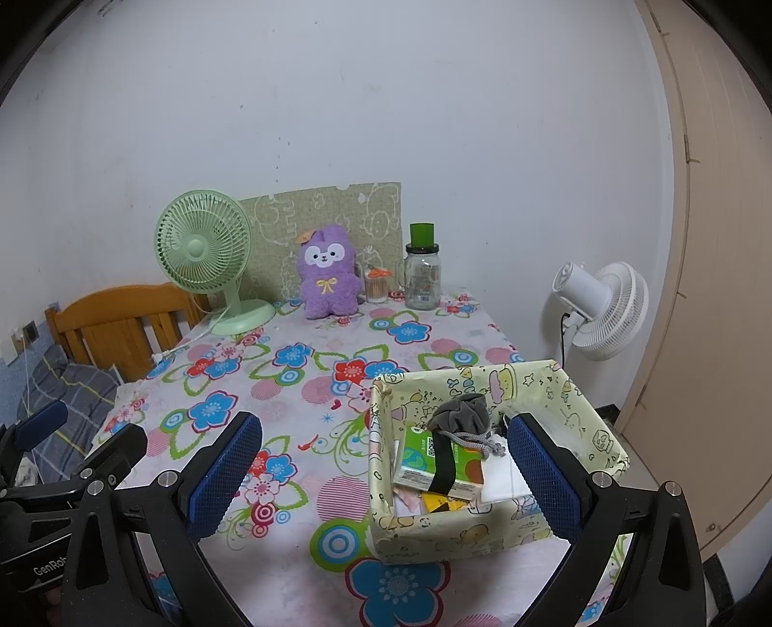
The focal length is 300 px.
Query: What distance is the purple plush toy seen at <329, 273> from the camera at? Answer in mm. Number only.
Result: 636
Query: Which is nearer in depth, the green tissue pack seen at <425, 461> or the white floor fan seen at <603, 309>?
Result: green tissue pack
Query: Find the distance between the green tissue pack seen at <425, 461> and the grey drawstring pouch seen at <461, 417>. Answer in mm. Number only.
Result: 56
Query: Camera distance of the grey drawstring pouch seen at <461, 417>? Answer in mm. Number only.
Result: 252
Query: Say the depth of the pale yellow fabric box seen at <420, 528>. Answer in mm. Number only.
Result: 144
